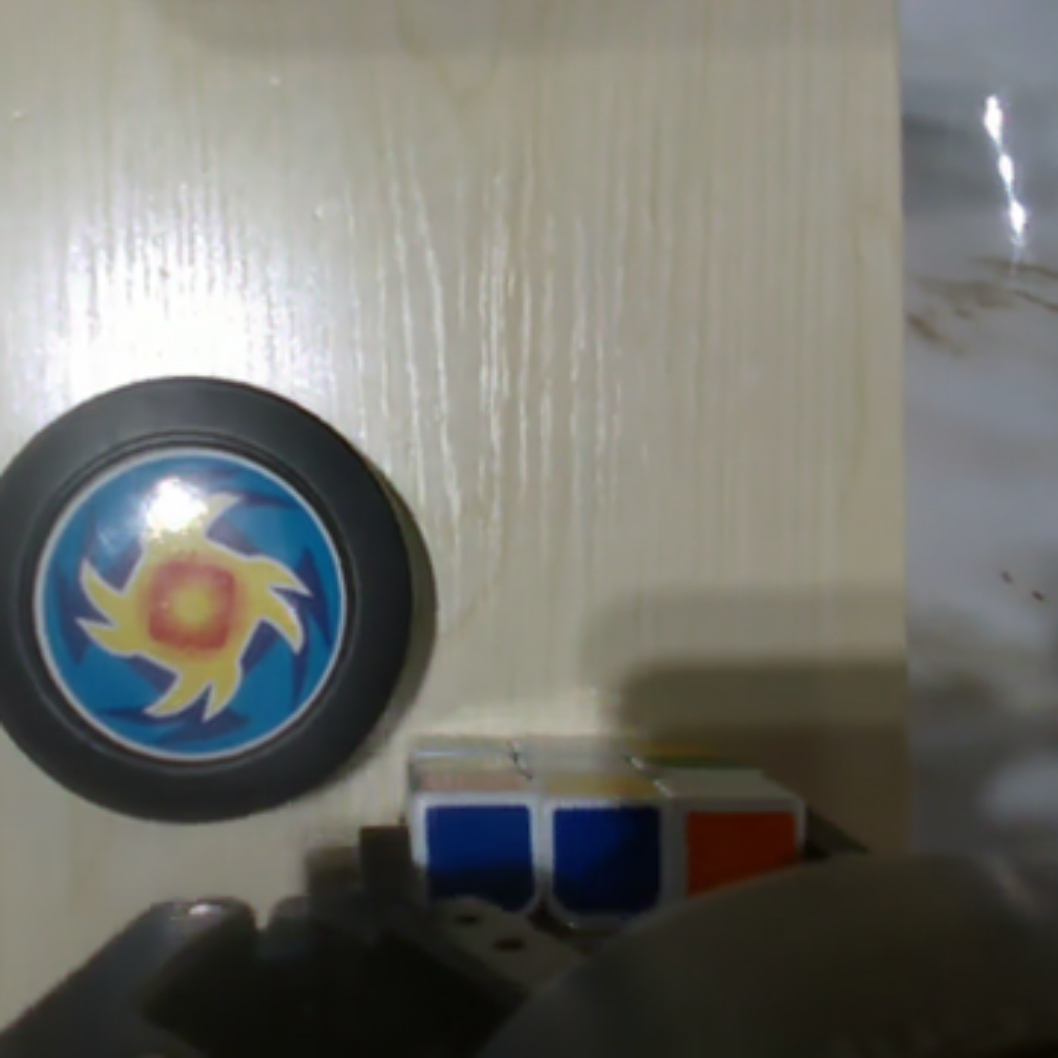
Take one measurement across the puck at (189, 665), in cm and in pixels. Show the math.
True span ≈ 7.2 cm
Edges: (189, 380), (189, 821)
Span in pixels = 821 - 380 = 441 px
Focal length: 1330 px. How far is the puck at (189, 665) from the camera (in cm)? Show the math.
Depth = focal length × true span / span in pixels = 1330 × 7.2 / 441 = 21.7 cm
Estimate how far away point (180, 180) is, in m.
0.24
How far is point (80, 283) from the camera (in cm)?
24.2
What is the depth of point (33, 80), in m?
0.24
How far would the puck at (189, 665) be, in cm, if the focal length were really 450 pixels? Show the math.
Depth = focal length × true span / span in pixels = 450 × 7.2 / 441 = 7.3 cm
